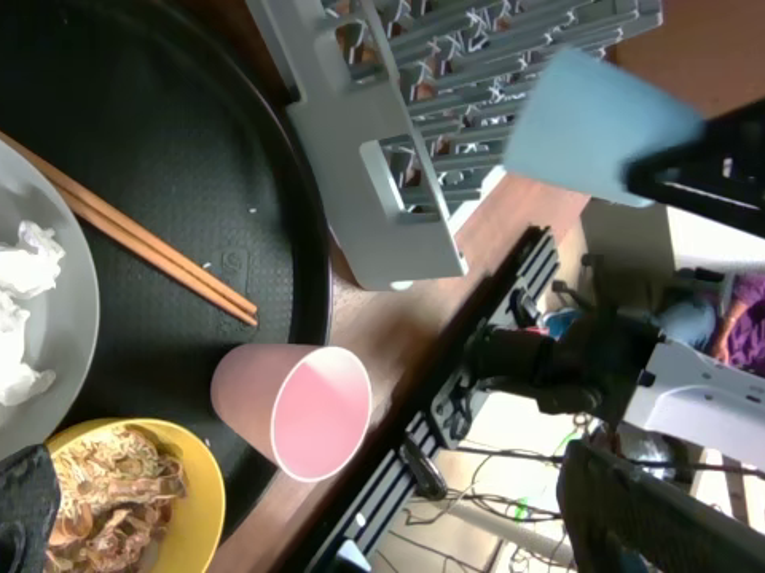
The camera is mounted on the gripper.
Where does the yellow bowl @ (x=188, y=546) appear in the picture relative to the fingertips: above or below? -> below
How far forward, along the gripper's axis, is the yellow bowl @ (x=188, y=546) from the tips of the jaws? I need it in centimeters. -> ~13.6 cm
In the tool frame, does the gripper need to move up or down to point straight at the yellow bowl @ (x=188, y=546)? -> down
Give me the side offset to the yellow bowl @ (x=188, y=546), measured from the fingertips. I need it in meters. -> 0.073 m to the left
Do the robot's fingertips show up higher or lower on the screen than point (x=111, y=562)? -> higher
